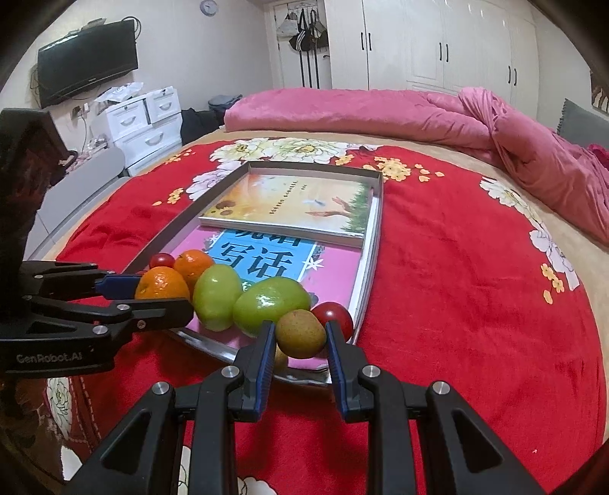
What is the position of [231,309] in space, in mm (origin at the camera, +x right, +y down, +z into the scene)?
(-50, 30, 158)

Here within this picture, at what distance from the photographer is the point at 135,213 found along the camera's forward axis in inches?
12.70

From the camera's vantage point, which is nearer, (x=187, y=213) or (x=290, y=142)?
(x=187, y=213)

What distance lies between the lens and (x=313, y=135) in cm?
59.3

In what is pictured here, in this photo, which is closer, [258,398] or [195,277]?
[258,398]

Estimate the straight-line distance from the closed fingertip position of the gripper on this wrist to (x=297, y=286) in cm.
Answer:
4.0

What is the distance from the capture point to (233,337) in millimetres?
169

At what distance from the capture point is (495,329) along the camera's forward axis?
14.7 cm

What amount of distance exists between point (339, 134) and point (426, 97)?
0.683 m

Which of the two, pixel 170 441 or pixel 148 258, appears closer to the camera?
pixel 170 441

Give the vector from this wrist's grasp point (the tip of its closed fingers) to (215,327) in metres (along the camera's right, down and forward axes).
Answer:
(-0.064, 0.007, 0.027)

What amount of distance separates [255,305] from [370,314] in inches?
3.53

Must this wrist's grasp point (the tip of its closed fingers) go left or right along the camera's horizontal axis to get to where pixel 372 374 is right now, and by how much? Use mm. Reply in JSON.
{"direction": "right", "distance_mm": 24}

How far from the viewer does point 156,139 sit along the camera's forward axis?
1.117m

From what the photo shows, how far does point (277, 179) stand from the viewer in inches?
13.56

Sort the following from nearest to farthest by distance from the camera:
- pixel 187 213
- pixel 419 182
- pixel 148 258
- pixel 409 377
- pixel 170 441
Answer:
1. pixel 170 441
2. pixel 409 377
3. pixel 148 258
4. pixel 187 213
5. pixel 419 182

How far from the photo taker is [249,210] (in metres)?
0.281

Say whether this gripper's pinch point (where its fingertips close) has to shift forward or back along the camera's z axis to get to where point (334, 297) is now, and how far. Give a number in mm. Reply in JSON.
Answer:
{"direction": "forward", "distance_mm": 64}

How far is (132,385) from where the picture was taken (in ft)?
0.453

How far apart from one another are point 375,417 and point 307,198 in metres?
0.274

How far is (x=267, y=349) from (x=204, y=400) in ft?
0.125

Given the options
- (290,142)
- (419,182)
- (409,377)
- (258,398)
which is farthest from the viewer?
(290,142)

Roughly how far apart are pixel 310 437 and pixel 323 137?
64.6 centimetres

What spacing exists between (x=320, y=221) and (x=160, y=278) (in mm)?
173

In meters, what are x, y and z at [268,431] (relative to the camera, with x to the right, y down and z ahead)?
(-0.022, 0.105, 0.121)

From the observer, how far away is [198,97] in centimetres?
164.8

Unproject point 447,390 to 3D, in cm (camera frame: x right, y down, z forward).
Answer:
(5.1, 4.3, 6.1)
